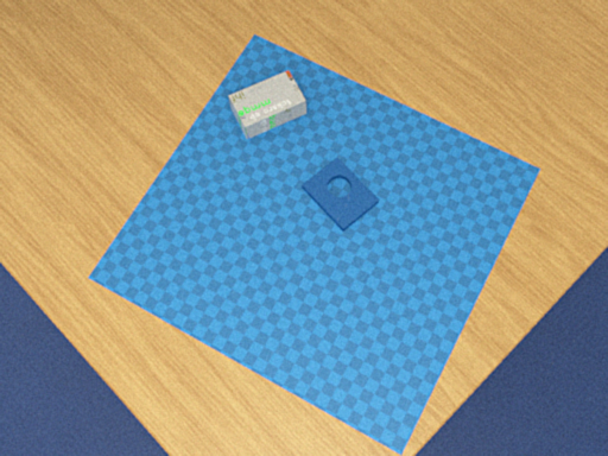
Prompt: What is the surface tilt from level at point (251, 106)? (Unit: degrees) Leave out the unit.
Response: 0

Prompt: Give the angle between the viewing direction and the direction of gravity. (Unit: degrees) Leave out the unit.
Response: 20

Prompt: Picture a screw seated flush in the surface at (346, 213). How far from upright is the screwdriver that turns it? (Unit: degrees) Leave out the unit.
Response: 0

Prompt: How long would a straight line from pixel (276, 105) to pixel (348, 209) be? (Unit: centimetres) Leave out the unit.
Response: 14.2

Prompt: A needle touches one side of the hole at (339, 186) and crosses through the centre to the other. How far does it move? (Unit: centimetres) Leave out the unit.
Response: 2.6

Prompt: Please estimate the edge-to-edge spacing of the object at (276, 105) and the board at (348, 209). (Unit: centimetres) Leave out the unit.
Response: 6.8

